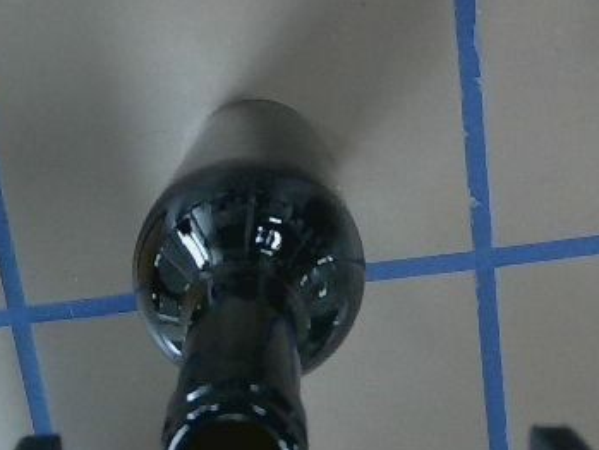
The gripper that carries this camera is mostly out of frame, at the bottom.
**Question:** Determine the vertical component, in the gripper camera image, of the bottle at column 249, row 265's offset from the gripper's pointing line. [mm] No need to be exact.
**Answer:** Up 21 mm

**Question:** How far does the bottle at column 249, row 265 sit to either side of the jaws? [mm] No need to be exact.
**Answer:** Left 7 mm

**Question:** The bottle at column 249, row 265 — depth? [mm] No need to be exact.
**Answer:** 223 mm

